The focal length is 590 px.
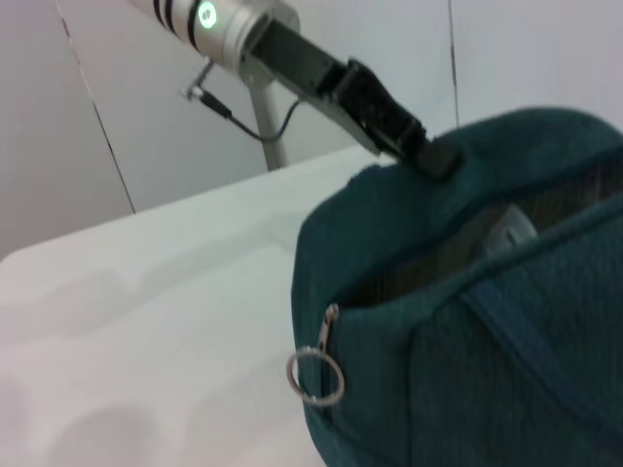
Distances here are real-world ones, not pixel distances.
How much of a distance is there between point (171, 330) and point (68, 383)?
103 millimetres

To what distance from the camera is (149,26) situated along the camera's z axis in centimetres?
144.9

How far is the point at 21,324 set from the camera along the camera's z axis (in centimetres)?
63.7

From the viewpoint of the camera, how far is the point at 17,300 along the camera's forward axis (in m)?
0.684

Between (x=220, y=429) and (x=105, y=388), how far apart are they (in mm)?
128

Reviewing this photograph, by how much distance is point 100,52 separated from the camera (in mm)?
1452

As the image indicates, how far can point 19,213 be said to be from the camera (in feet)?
5.120

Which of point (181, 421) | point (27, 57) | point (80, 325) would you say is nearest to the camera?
point (181, 421)

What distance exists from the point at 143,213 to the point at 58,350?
297 mm

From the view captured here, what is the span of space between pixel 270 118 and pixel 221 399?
115.8 cm

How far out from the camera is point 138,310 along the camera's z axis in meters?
0.629

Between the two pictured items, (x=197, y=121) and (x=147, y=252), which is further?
(x=197, y=121)

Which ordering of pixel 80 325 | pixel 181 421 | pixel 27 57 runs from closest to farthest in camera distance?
pixel 181 421 < pixel 80 325 < pixel 27 57

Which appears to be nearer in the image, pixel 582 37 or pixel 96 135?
pixel 582 37

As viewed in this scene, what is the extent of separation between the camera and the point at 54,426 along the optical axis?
49.4 cm

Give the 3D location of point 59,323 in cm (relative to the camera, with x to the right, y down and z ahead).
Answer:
(-27.3, 9.3, 62.8)

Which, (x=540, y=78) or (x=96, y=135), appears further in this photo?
(x=96, y=135)

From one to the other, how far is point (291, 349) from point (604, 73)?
0.366 meters

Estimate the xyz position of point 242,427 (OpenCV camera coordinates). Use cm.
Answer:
(-5.9, 15.0, 46.3)

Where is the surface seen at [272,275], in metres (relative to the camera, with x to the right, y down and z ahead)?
(-0.051, 0.045, 0.654)

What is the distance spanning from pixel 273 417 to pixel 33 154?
4.248 ft

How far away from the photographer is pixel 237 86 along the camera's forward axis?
156.6 cm

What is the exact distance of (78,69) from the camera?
1455mm
